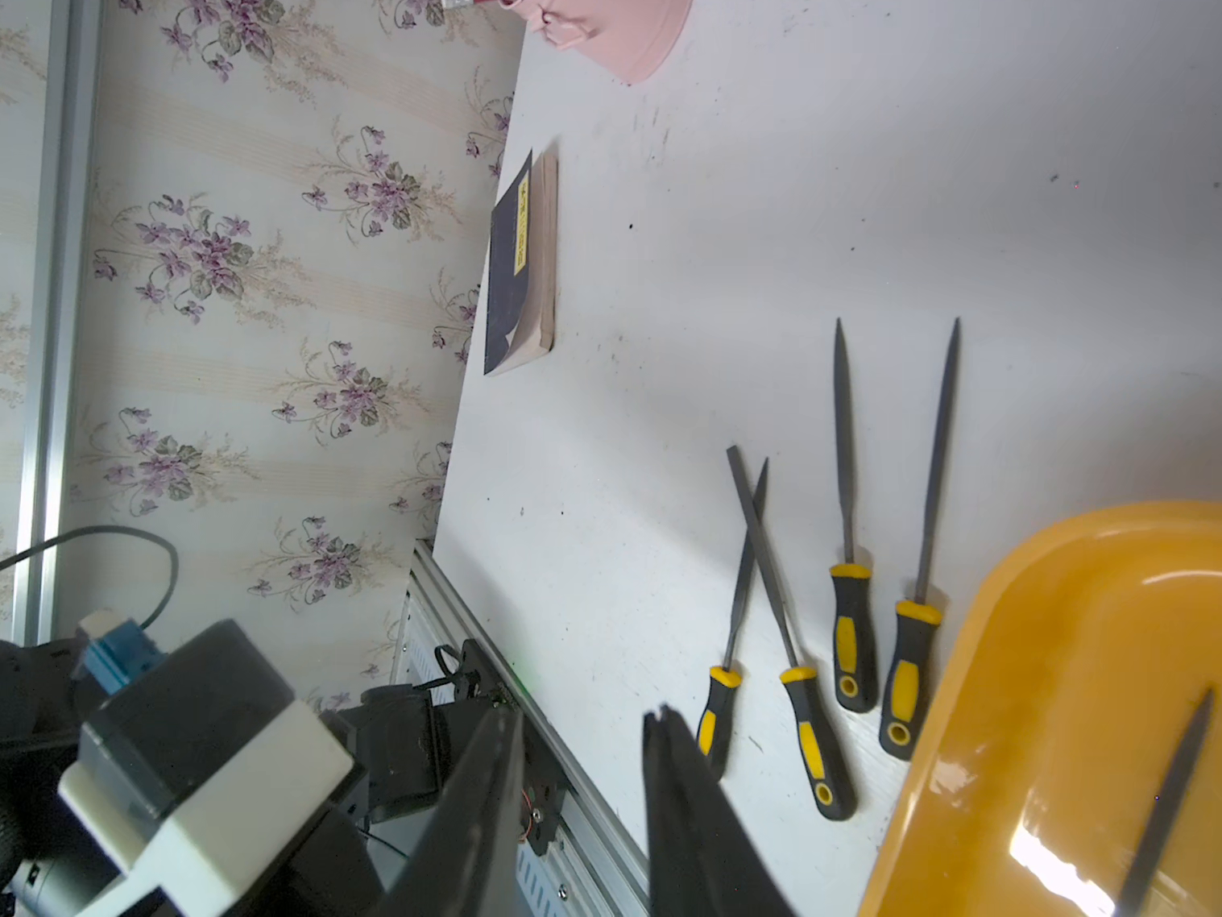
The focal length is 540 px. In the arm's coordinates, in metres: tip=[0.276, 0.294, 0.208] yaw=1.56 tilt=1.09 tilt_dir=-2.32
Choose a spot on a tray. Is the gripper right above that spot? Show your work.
Tray: pixel (1149, 603)
Where the gripper would land: (1004, 631)
Error right in the image ≈ 0.042 m
Error up in the image ≈ 0.014 m
Image right, in the arm's axes = (cos(yaw), sin(yaw)) = (cos(1.56), sin(1.56)) = (0.011, 1.000)
Image up, in the arm's axes = (-sin(yaw), cos(yaw)) = (-1.000, 0.011)
Move = error right * image right + error up * image up = 0.042 * (0.011, 1.000) + 0.014 * (-1.000, 0.011) = (-0.014, 0.042) m
New position = tip + move = (0.276, 0.294) + (-0.014, 0.042) = (0.262, 0.336) m
Length of the move = sqrt((-0.014)^2 + 0.042^2) = 0.044 m
Lined up (within 0.02 m)? 0.044 >= 0.02, so no
